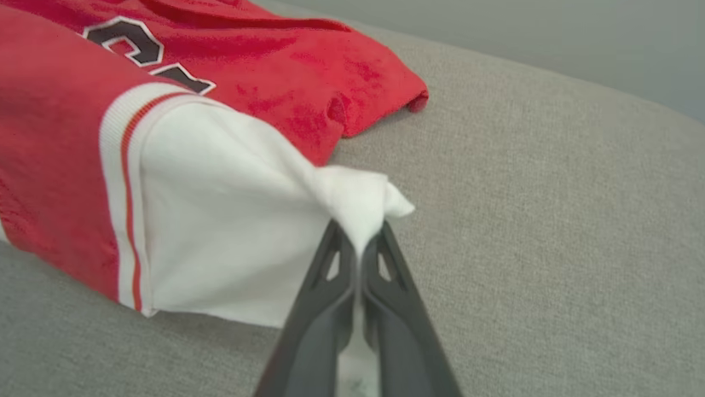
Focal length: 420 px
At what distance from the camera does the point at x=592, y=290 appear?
Roughly 26.7 cm.
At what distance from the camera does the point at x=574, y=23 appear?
Roughly 53.8 cm.
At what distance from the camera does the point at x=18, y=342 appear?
Roughly 21.4 cm.
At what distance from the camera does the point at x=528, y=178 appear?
Roughly 31.1 cm.
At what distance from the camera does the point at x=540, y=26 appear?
Roughly 55.5 cm.
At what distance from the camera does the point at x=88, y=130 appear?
Roughly 13.6 cm.
